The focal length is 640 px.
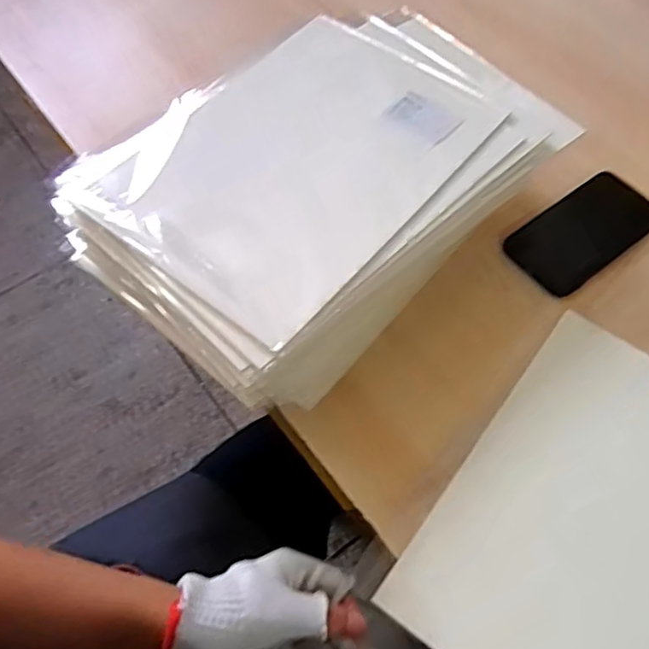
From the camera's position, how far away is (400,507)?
47.2 centimetres

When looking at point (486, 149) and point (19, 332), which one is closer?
point (486, 149)

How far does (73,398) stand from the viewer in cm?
136.5

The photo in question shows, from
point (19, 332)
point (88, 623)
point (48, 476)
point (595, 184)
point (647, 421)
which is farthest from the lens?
point (19, 332)

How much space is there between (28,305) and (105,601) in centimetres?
124.6

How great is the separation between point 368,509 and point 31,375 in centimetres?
114.4

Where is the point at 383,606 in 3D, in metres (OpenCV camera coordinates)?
(0.041, 0.196, 0.435)

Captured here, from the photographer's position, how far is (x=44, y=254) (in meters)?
1.550

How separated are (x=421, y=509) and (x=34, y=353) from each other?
119.2 centimetres

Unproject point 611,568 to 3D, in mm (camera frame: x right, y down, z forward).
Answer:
(211, 179, 456)

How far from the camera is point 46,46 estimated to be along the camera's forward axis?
2.562 feet

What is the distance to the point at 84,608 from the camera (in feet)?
1.228

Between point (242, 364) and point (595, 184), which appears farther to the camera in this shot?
point (595, 184)

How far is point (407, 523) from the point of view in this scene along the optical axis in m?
0.463

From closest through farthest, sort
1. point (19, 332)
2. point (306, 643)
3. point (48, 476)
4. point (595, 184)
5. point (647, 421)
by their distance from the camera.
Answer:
point (306, 643) → point (647, 421) → point (595, 184) → point (48, 476) → point (19, 332)

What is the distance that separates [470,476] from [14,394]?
3.886 ft

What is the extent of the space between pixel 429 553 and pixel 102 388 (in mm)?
1068

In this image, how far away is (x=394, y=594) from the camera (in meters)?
0.438

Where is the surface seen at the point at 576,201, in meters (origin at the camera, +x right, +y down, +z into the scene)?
(0.235, -0.114, 0.585)

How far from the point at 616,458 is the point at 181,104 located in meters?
0.449

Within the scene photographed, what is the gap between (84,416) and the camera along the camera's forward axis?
134.9 centimetres

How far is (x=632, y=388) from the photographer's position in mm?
508

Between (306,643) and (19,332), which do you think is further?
(19,332)
